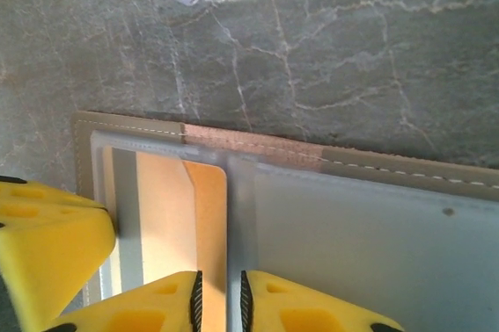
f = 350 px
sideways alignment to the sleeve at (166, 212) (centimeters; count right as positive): -1.8
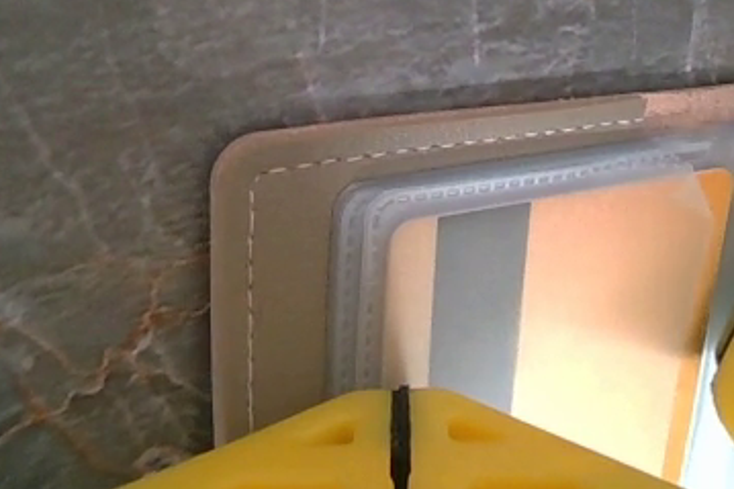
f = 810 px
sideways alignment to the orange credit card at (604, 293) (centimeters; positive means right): 2.8
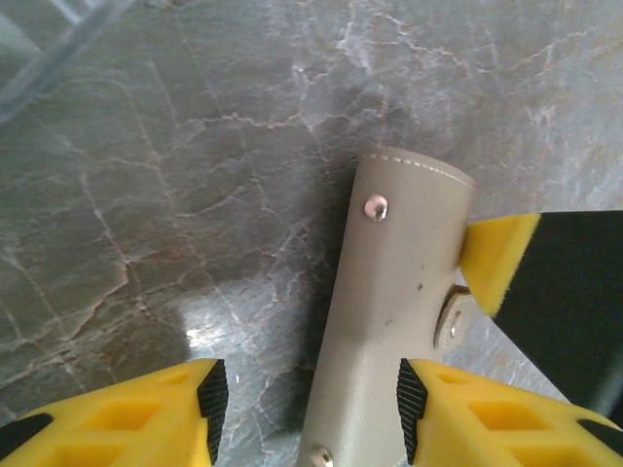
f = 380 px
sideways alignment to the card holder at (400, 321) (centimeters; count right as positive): 2.6
